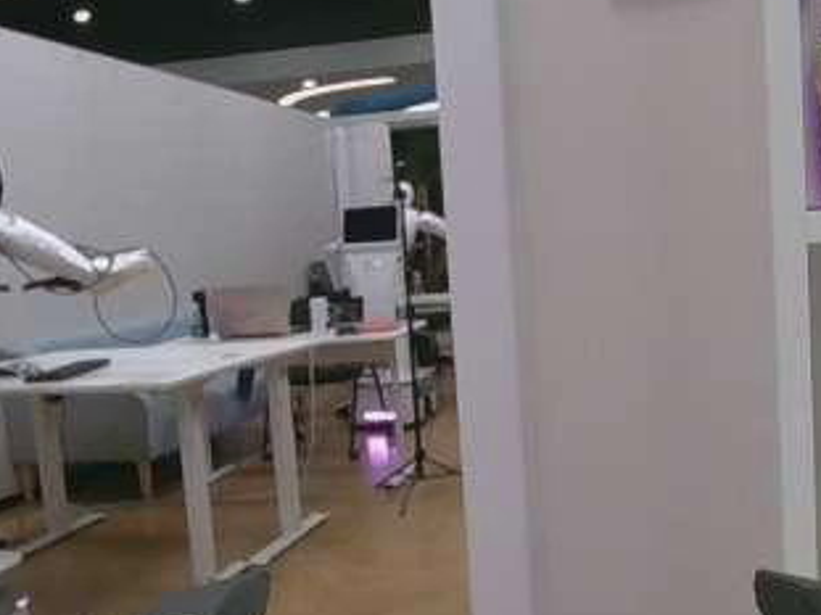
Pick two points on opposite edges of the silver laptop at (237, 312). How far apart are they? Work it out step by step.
Actual size ≈ 34.1 cm
Edge pixels: (209, 312), (289, 312)
Size in the image = 289 - 209 = 80 px
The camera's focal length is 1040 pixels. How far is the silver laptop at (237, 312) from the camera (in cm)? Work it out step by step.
Distance from the camera = focal length * actual size / size in the image = 1040 * 34.1 / 80 = 443.3 cm
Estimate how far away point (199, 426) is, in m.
3.065
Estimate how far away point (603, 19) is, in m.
0.816
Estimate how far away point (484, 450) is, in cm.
87.1
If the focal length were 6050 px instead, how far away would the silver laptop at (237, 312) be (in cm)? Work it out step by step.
Distance from the camera = focal length * actual size / size in the image = 6050 * 34.1 / 80 = 2578.8 cm
